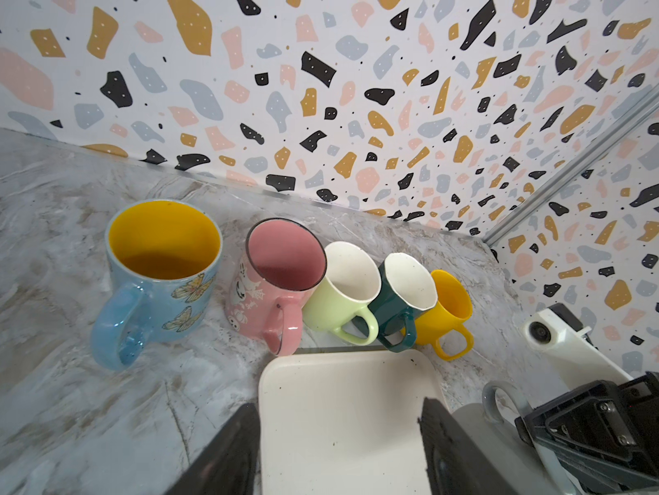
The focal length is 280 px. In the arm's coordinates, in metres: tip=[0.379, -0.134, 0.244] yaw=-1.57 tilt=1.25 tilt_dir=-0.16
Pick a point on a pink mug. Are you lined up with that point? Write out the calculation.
Pink mug: at (255, 312)
Where the gripper would land if lowered straight down: (221, 493)
Gap right in the image ≈ -0.014 m, ignoring height (the point only appears right of the landing spot because of the viewpoint)
Gap up in the image ≈ 0.134 m
Image right, in the arm's axes = (cos(yaw), sin(yaw)) = (cos(-1.57), sin(-1.57)) = (0.001, -1.000)
Image up, in the arm's axes = (-sin(yaw), cos(yaw)) = (1.000, 0.001)
Move = gap right · image right + gap up · image up = -0.014 · (0.001, -1.000) + 0.134 · (1.000, 0.001) = (0.134, 0.014) m
Target = tip + move = (0.379, -0.134) + (0.134, 0.014) = (0.513, -0.120) m
Length of the move = √(0.134² + 0.014²) = 0.135 m
Lined up (within 0.02 m)? 0.135 ≥ 0.02, so no
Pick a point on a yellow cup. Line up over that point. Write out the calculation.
Yellow cup: at (444, 318)
Where the gripper would land if lowered straight down: (221, 493)
Gap right in the image ≈ 0.240 m
Gap up in the image ≈ 0.183 m
Image right, in the arm's axes = (cos(yaw), sin(yaw)) = (cos(-1.57), sin(-1.57)) = (0.001, -1.000)
Image up, in the arm's axes = (-sin(yaw), cos(yaw)) = (1.000, 0.001)
Move = gap right · image right + gap up · image up = 0.240 · (0.001, -1.000) + 0.183 · (1.000, 0.001) = (0.183, -0.240) m
Target = tip + move = (0.379, -0.134) + (0.183, -0.240) = (0.562, -0.374) m
Length of the move = √(0.183² + (-0.240)²) = 0.302 m
Lined up already (within 0.02 m)? 0.302 ≥ 0.02, so no
